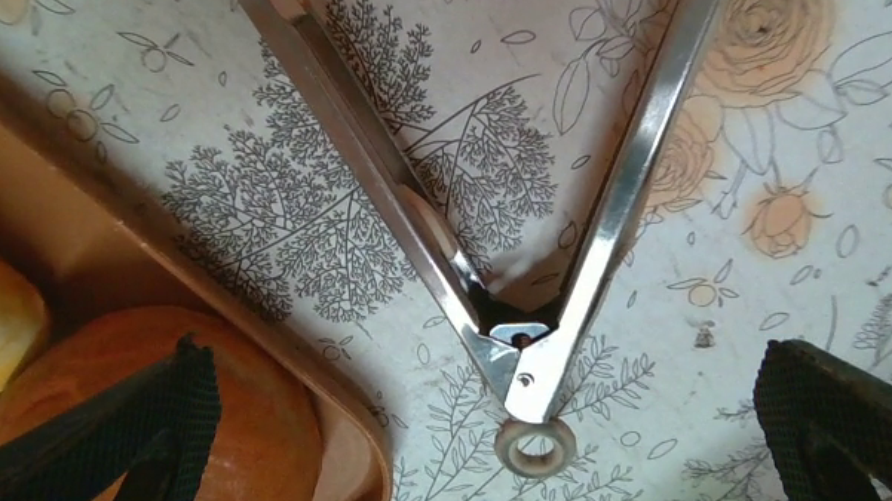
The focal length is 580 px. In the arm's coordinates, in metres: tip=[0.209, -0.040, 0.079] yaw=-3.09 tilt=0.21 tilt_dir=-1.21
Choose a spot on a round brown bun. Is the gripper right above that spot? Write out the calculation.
Round brown bun: pixel (258, 480)
Where the gripper would land: (503, 227)
Error right in the image: about -0.063 m
Error up in the image: about -0.057 m
Image right, in the arm's axes = (cos(yaw), sin(yaw)) = (cos(-3.09), sin(-3.09)) = (-0.999, -0.052)
Image up, in the arm's axes = (-sin(yaw), cos(yaw)) = (0.052, -0.999)
Move = error right * image right + error up * image up = -0.063 * (-0.999, -0.052) + (-0.057) * (0.052, -0.999) = (0.060, 0.060) m
New position = tip + move = (0.209, -0.040) + (0.060, 0.060) = (0.269, 0.020) m
Distance to move = sqrt(0.060^2 + 0.060^2) = 0.085 m
Lined up (within 0.02 m)? 0.085 >= 0.02, so no
